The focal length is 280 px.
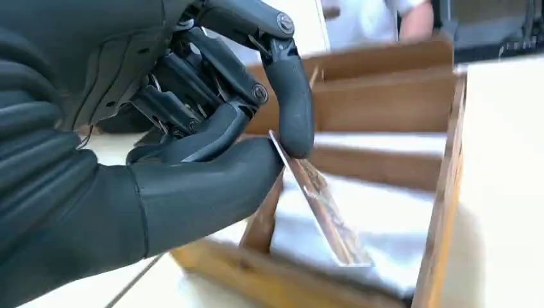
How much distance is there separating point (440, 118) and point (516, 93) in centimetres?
25.6

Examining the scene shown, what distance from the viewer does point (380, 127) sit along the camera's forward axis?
214 mm

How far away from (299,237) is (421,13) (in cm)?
68.6

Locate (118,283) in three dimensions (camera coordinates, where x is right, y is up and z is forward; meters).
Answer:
(-0.154, -0.130, 0.279)

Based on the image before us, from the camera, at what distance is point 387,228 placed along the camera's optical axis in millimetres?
155

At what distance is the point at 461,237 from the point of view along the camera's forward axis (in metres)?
0.205

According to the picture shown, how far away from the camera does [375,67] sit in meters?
0.214

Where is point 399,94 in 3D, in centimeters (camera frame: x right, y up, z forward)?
(8.9, 4.2, 19.3)

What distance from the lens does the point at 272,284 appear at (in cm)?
17.3

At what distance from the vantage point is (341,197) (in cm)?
17.7

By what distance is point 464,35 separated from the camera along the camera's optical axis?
2.511m

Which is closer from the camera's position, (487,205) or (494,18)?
(487,205)

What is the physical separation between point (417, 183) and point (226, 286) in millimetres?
165

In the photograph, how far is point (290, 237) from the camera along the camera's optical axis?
178 millimetres

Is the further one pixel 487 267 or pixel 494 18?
pixel 494 18

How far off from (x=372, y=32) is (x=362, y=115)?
1.993 ft

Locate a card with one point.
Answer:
[324, 212]

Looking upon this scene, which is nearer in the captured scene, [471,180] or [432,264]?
[432,264]
